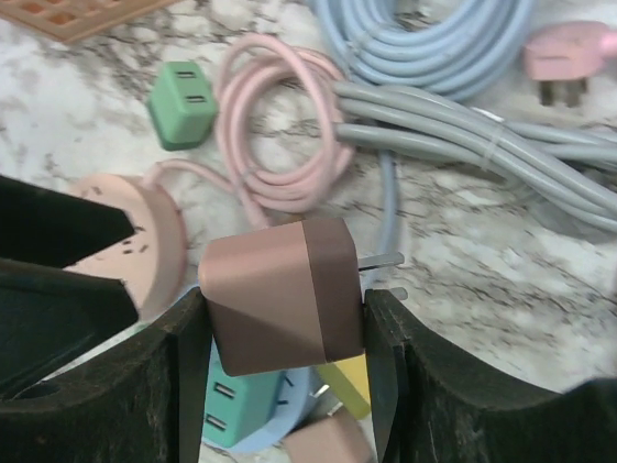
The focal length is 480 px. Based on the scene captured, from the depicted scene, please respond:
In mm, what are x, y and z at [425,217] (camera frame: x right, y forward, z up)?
(66, 271, 8)

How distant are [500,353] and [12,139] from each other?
1.391ft

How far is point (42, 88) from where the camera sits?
0.402 meters

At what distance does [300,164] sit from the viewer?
0.302 meters

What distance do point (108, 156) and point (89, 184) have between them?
40mm

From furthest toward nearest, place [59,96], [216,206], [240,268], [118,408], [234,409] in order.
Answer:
1. [59,96]
2. [216,206]
3. [234,409]
4. [240,268]
5. [118,408]

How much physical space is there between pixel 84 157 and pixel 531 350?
1.139 ft

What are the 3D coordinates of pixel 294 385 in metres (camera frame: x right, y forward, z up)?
(-0.008, 0.271, -0.088)

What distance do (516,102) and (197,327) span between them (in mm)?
211

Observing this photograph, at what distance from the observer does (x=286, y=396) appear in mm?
273

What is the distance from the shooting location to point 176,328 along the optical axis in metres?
0.106

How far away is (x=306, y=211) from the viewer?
11.78 inches

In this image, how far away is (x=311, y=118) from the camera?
300 millimetres

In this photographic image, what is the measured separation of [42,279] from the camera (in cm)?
12.5

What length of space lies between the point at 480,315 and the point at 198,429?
0.187 metres

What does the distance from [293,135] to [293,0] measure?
0.285ft

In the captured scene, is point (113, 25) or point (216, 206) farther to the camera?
point (113, 25)

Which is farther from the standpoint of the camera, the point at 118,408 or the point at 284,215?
the point at 284,215

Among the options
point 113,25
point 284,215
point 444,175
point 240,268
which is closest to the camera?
point 240,268

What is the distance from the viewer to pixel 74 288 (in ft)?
0.424

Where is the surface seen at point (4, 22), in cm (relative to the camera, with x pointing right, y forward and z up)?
(-26.9, 42.3, 18.5)

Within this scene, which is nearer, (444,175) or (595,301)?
(595,301)

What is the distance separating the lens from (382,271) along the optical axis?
0.281 metres
